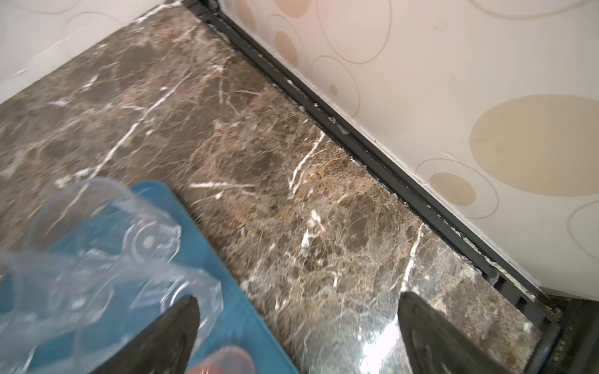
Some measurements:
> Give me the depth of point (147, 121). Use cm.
30.5
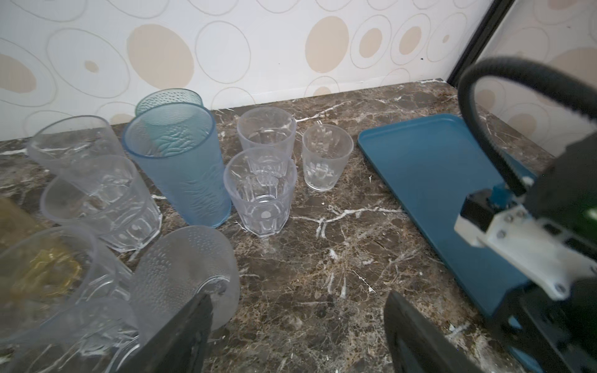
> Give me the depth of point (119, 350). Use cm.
21.5
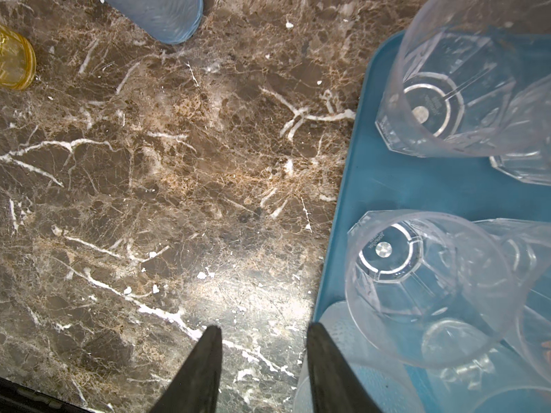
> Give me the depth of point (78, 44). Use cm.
24.9
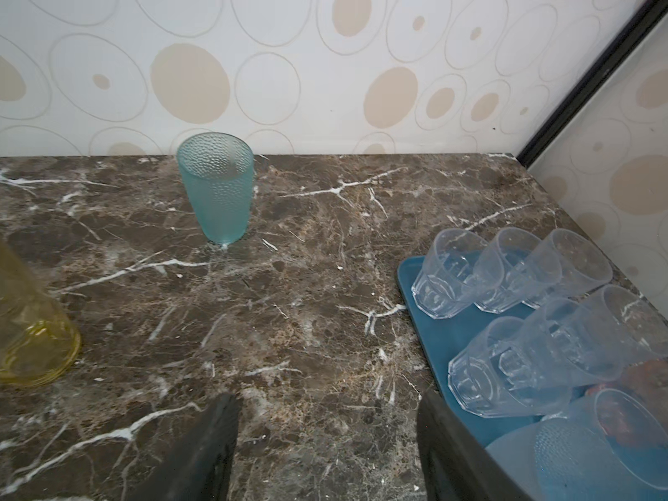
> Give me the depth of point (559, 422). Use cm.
23.8
